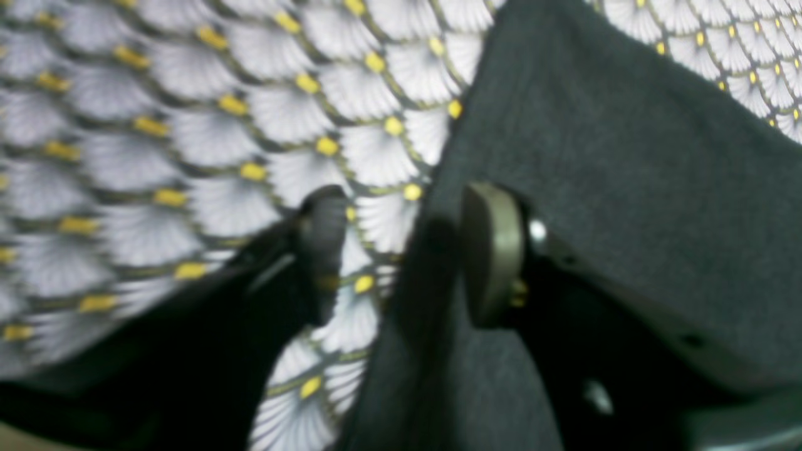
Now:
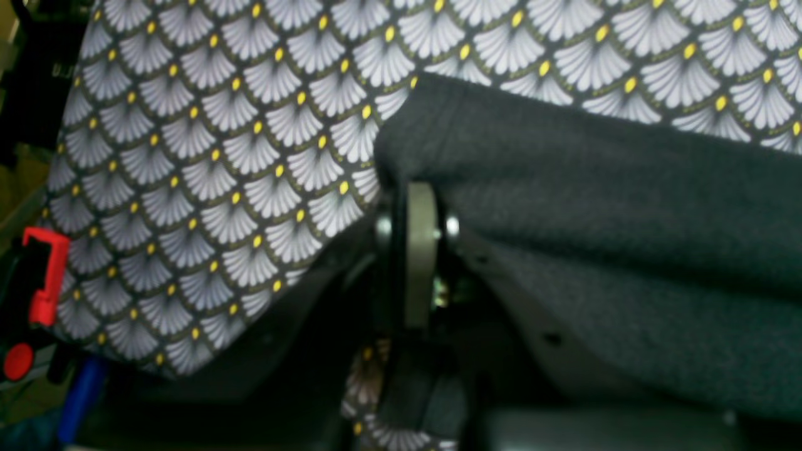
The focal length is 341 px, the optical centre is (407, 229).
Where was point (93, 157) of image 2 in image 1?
out of view
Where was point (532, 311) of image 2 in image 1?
on the gripper
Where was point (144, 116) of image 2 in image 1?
out of view
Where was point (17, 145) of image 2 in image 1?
out of view
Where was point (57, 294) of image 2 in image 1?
out of view
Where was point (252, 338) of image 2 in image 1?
on the gripper
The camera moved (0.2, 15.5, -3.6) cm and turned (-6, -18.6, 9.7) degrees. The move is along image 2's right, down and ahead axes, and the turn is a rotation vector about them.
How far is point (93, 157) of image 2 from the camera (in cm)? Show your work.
Match in image 1: out of view, so can't triangulate
Estimated depth ≈ 19.5 cm
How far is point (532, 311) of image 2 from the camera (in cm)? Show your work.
Match in image 1: it moves with the camera, so can't triangulate
Estimated depth ≈ 7.0 cm
